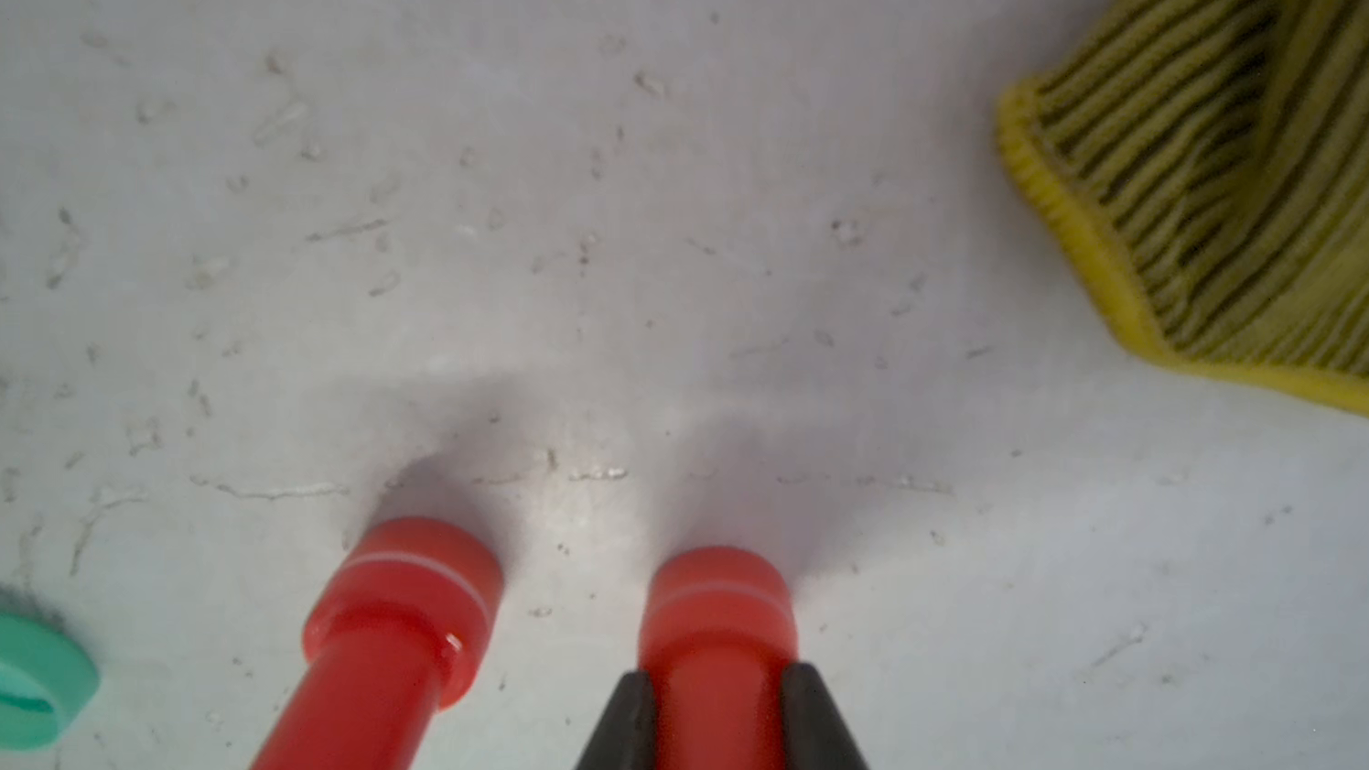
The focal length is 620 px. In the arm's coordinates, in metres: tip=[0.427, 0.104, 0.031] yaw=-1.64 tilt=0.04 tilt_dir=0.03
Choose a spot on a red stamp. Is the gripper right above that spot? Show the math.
Red stamp: at (715, 754)
Spot straight below the gripper: (716, 700)
Gap right in the picture ≈ -0.001 m
Gap up in the picture ≈ 0.009 m, ignoring height (the point only appears below the landing spot because of the viewpoint)
Picture right, in the arm's axes = (cos(yaw), sin(yaw)) = (cos(-1.64), sin(-1.64)) = (-0.069, -0.998)
Picture up, in the arm's axes = (-sin(yaw), cos(yaw)) = (0.998, -0.069)
Move = gap right × picture right + gap up × picture up = -0.001 × (-0.069, -0.998) + 0.009 × (0.998, -0.069) = (0.009, 0.000) m
Target = tip + move = (0.427, 0.104) + (0.009, 0.000) = (0.436, 0.104) m
Length of the move = √(0.009² + 0.000²) = 0.009 m
Lined up (within 0.02 m)? 0.009 < 0.02, so yes
